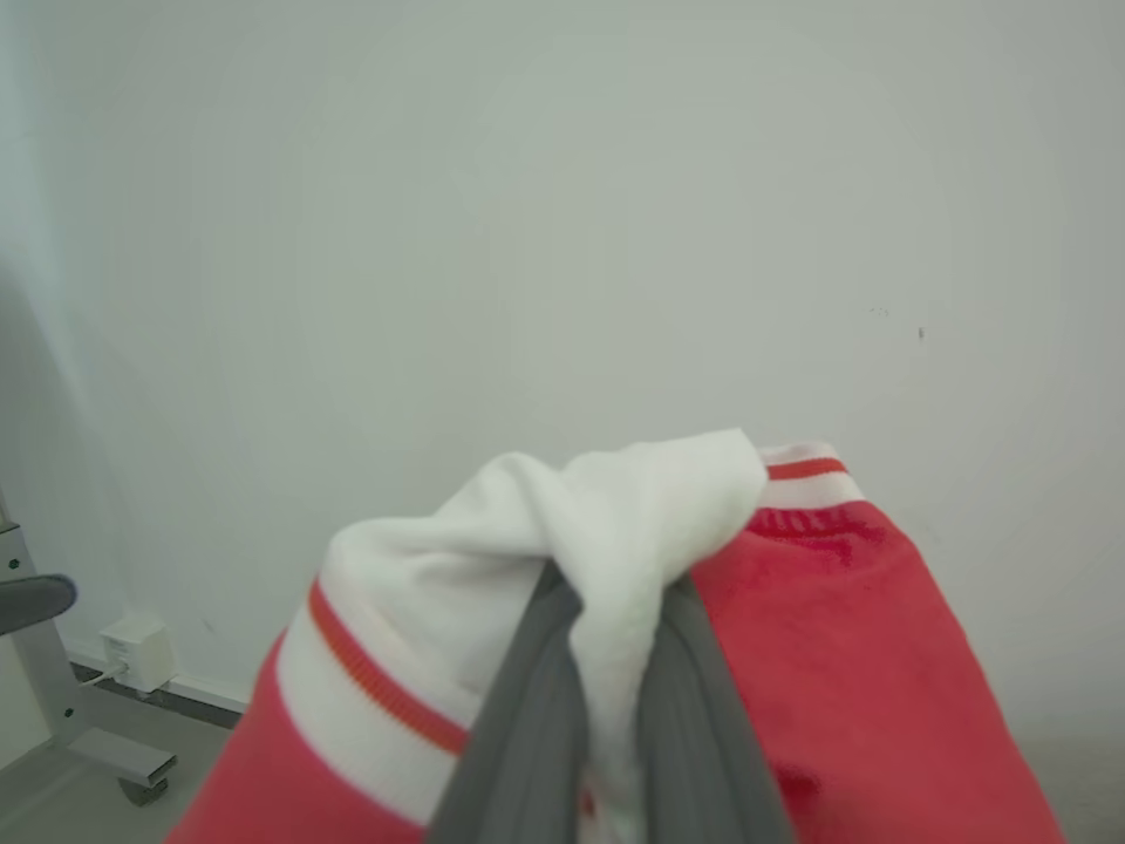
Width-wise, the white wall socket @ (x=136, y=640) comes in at 8.8 cm.
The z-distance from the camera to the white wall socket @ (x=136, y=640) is 76.5 cm.
